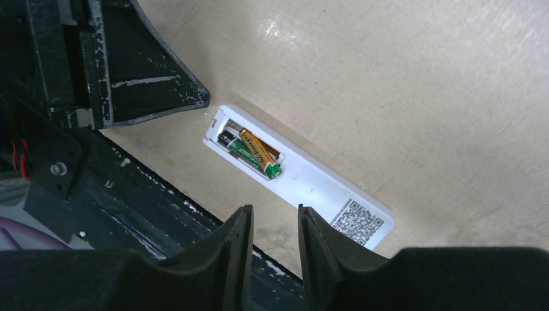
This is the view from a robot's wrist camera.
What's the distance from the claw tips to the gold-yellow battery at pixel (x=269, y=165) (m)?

0.054 m

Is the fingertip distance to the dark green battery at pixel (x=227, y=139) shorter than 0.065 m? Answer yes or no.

no

